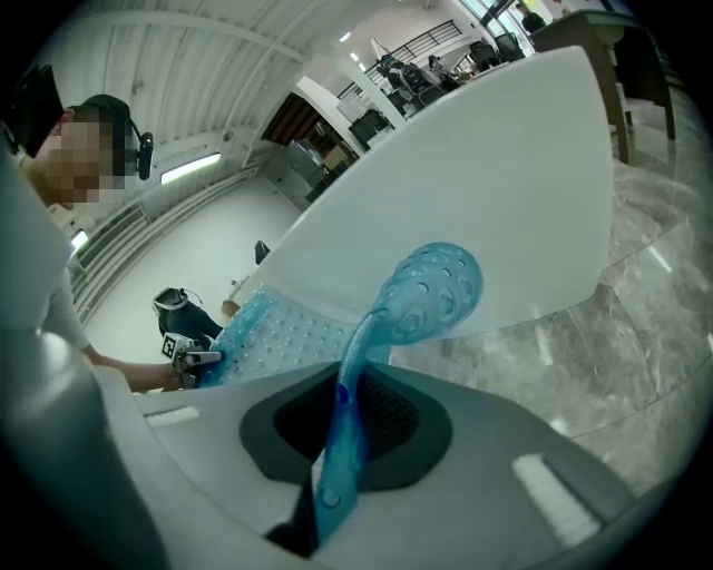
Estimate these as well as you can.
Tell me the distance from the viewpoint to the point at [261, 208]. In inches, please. The point at [261, 208] sits 159.5in from the camera.
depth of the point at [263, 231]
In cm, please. From where the picture was taken, the point at [263, 231] is about 396.9cm away.
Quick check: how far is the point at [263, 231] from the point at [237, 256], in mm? The distance of the point at [263, 231] from the point at [237, 256] is about 997mm.
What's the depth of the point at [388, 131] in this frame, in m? The point at [388, 131] appears at a camera distance of 1.940m.
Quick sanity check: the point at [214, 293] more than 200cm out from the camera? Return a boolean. true
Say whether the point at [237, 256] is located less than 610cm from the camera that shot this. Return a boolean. true
